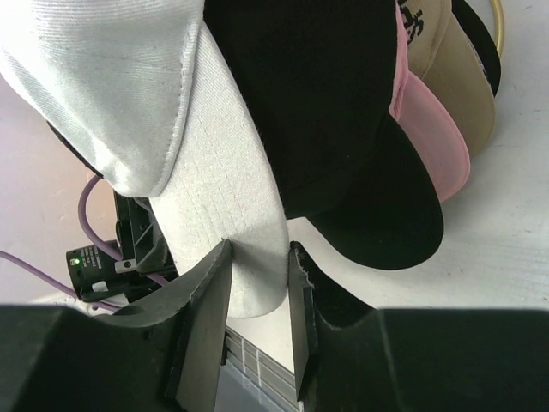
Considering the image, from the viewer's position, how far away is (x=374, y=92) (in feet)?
0.429

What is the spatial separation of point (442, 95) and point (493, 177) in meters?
0.095

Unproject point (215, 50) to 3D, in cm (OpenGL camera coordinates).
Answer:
(-2.0, 5.4, -11.3)

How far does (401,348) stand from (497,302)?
10.47 inches

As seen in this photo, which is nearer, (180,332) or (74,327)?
(74,327)

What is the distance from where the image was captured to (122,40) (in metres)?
0.107

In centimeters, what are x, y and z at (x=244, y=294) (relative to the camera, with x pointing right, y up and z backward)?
(-1.4, -4.0, -16.3)

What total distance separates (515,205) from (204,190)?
0.213 meters

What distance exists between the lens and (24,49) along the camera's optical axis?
0.341 ft

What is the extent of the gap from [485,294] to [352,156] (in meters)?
0.181

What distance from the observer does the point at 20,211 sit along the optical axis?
75.1cm

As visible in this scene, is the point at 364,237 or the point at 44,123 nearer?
the point at 364,237

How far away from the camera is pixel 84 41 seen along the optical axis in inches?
4.12

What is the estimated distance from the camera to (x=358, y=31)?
116 millimetres

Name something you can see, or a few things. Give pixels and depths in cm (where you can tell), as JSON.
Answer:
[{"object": "tan hat", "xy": [455, 69], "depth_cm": 16.9}, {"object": "black hat", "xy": [325, 112], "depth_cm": 13.3}, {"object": "pink hat", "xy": [432, 129], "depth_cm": 17.5}, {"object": "curved white brim", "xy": [232, 189], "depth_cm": 13.6}, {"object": "gold wire ring", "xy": [497, 25]}]

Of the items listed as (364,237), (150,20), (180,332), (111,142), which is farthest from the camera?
(364,237)

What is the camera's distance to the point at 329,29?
0.114m

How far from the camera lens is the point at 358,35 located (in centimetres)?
11.6
